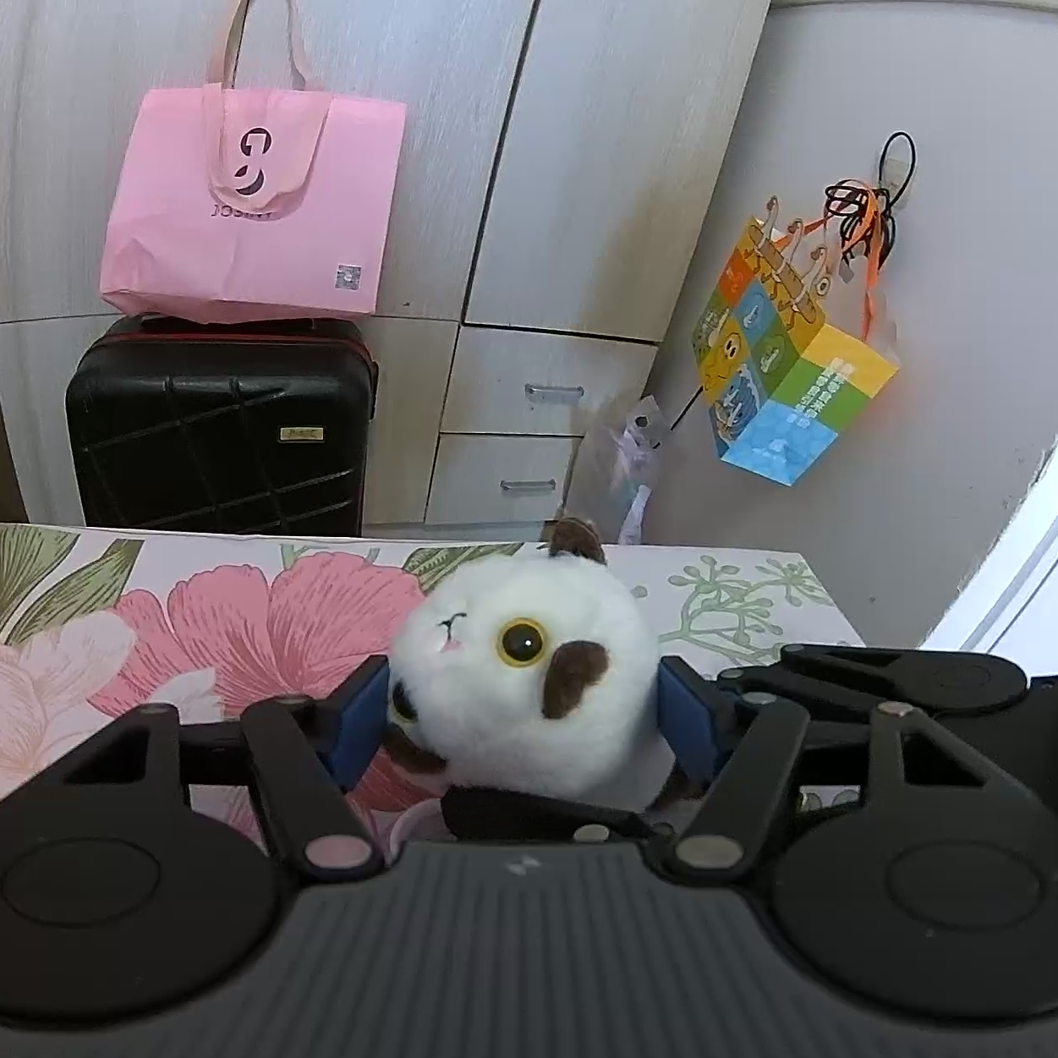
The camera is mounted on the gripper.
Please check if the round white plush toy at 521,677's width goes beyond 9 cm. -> no
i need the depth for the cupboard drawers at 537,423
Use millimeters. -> around 1026 mm
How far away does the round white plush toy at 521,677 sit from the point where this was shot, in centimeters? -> around 12.9 cm
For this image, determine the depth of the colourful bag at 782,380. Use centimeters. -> around 57.1 cm
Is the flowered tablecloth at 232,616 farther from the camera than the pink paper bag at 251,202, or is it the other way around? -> the pink paper bag
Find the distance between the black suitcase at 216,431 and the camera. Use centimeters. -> around 60.4 cm
